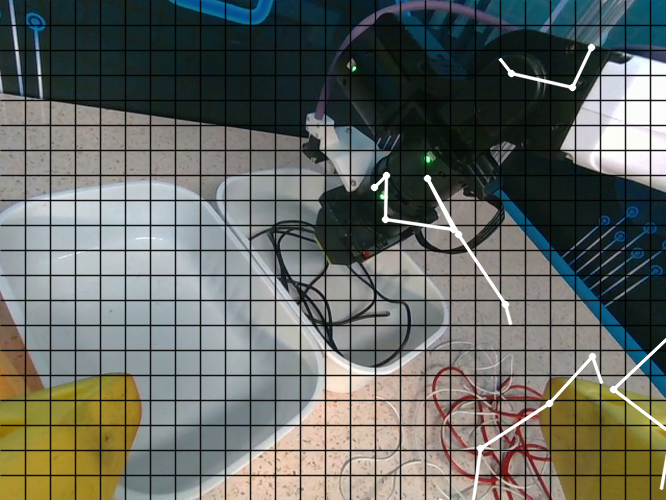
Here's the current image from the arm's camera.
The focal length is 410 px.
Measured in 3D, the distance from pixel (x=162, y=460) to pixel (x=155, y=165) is thirty-three centimetres.
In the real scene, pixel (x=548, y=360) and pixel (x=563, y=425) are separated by fifty centimetres, point to point.
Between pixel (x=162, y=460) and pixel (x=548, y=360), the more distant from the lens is pixel (x=548, y=360).
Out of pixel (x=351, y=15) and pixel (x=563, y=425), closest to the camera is pixel (x=563, y=425).
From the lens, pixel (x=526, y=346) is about fifty-one centimetres away.
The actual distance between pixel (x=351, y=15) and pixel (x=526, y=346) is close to forty-nine centimetres.
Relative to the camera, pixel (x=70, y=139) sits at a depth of forty-four centimetres.
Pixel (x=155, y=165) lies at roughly forty-seven centimetres from the camera.
